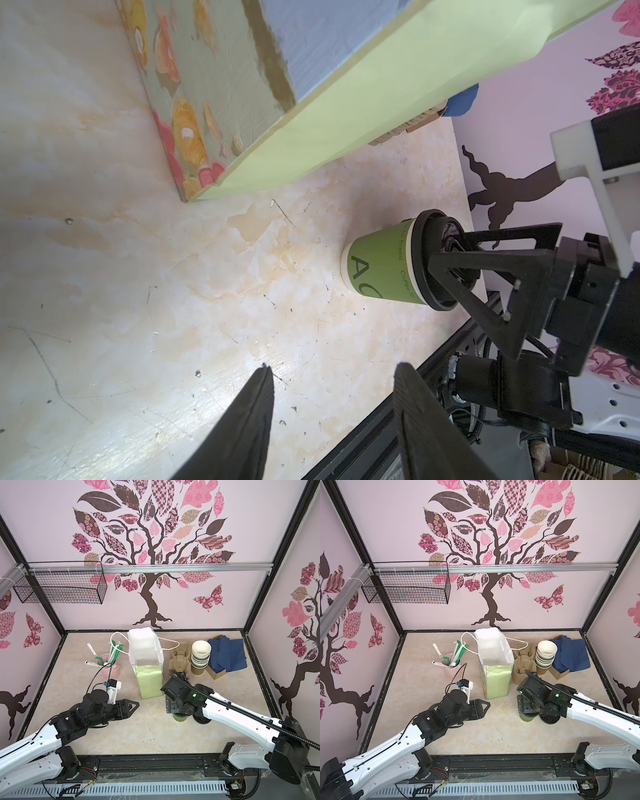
(1) which of the round black plastic lid at column 428, row 272 and the spot at column 55, row 309 does the camera see from farther away
Solution: The round black plastic lid at column 428, row 272 sits farther back.
(2) I need the actual distance from the round black plastic lid at column 428, row 272 to the spot at column 320, row 266, not the on-screen one. Measure in cm.
Solution: I get 11.5 cm.
(3) Tell me the distance from the camera to the spot at column 320, row 266. Measure in cm.
Solution: It's about 29.5 cm away.
(4) Which is the closer of the two, the spot at column 588, row 154 or the spot at column 348, row 420?
Solution: The spot at column 588, row 154, it seems.
(5) What's the range from the camera to the spot at column 628, row 145 (cm)?
Solution: About 14.2 cm from the camera.
